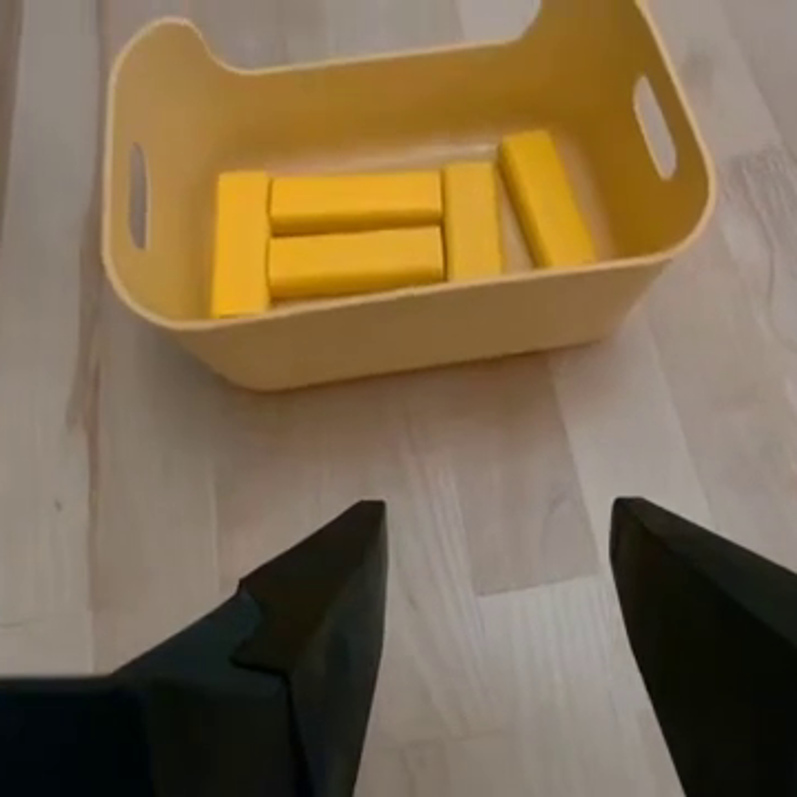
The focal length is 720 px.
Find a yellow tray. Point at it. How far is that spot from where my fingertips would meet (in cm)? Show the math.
Where the fingertips would meet: pixel (504, 523), depth ≈ 10.9 cm
Yellow tray: pixel (410, 109), depth ≈ 32.0 cm
Forward = object depth - fingertip depth = 32.0 - 10.9 = 21.1 cm
Right of the fingertips ≈ -2.1 cm
Down from the fingertips ≈ -15.0 cm
Distance = sqrt(forward^2 + right^2 + down^2) = sqrt(21.1^2 + (-2.1)^2 + (-15.0)^2) = 26.0 cm
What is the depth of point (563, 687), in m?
0.246
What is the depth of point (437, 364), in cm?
28.6
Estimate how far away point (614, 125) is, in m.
0.298
